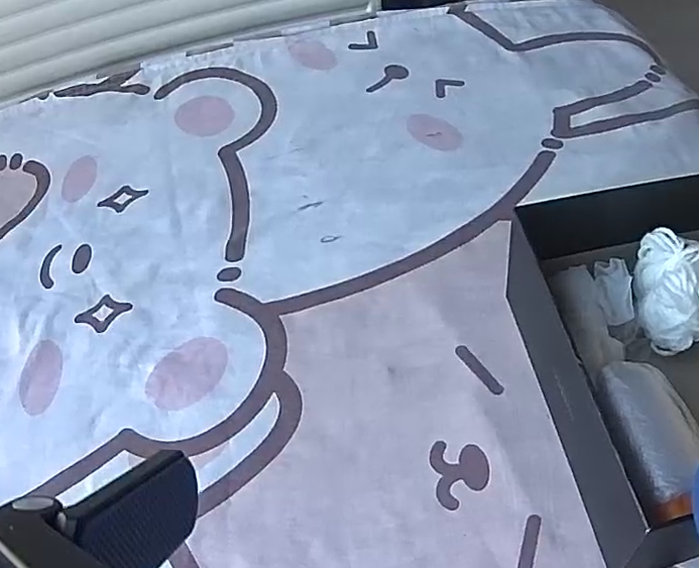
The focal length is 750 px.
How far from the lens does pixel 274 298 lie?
1.436 ft

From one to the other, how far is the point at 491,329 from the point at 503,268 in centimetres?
4.5

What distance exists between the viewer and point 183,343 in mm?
425

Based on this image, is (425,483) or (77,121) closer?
(425,483)

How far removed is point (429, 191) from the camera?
0.478 metres

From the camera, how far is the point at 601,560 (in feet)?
1.026

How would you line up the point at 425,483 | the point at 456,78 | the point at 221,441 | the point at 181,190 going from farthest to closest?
the point at 456,78
the point at 181,190
the point at 221,441
the point at 425,483

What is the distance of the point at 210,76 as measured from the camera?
1.915 ft

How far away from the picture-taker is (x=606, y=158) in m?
0.479

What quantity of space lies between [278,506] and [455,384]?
11.0 centimetres

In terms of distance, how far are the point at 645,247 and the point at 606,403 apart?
97 millimetres

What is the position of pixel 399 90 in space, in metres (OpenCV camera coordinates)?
(0.036, -0.145, 0.553)

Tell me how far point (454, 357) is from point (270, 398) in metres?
0.099

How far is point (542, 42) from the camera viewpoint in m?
0.573

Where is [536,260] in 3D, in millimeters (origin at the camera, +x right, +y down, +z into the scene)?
(87, -11, 344)

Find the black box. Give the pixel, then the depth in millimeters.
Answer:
(549, 344), 343 millimeters

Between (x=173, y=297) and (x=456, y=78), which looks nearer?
(x=173, y=297)

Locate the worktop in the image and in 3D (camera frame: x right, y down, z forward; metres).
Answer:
[266, 253], at (-0.051, -0.018, 0.461)

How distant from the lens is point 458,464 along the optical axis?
355 mm
